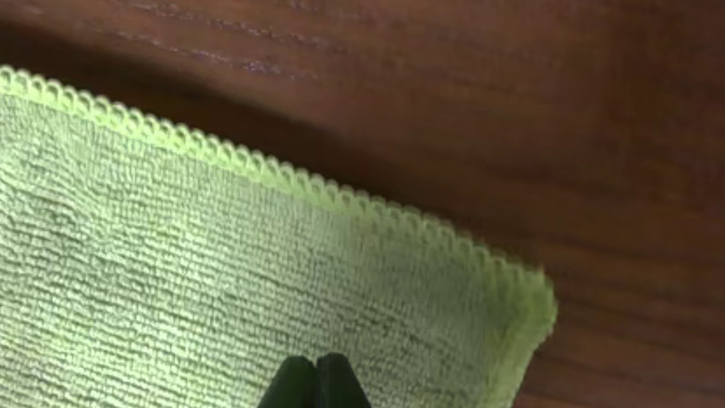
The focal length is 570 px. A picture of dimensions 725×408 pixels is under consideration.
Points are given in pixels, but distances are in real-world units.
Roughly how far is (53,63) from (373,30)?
0.067m

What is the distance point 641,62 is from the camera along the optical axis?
12.1 cm

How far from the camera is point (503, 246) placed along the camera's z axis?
0.120 metres

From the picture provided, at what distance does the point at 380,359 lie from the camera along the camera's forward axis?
0.105m

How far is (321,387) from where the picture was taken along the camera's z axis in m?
0.082

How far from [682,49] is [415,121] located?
0.057 metres

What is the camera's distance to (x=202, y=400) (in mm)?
109

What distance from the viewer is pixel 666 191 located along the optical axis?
0.122 meters

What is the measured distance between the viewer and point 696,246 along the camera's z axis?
4.82 inches

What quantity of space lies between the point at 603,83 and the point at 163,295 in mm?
99

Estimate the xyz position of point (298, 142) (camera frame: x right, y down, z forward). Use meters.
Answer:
(-0.013, -0.013, 0.116)

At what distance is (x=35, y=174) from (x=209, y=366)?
5.1 cm

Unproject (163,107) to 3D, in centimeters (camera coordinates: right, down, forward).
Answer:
(-4.1, -2.0, 11.4)

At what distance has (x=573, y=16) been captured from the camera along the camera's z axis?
12.0cm

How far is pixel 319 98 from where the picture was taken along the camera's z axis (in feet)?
0.383

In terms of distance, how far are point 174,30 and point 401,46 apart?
0.155 feet

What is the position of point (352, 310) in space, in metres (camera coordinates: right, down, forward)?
(-0.002, 0.019, 0.104)

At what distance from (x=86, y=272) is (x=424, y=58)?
3.16 inches
